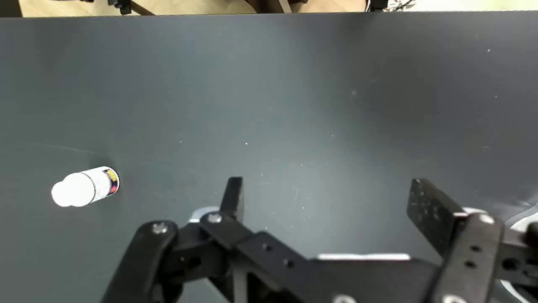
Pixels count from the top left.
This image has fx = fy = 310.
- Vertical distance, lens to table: 51.3cm
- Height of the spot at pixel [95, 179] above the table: 4.6cm
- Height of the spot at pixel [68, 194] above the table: 9.0cm
